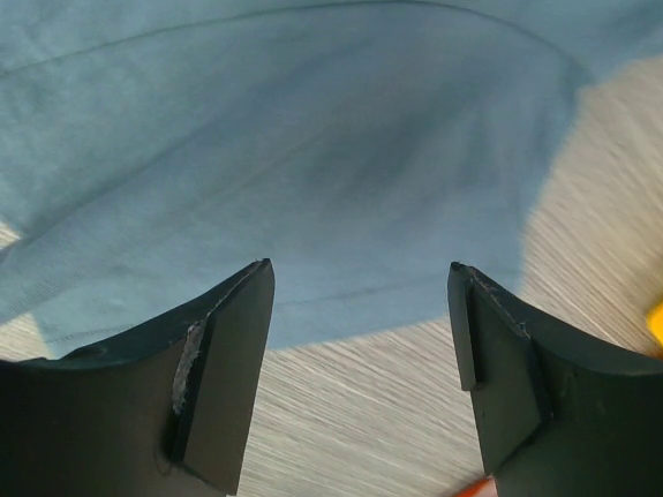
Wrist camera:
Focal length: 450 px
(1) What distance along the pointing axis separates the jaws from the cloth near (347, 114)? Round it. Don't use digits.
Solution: four centimetres
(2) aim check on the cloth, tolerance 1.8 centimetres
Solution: no
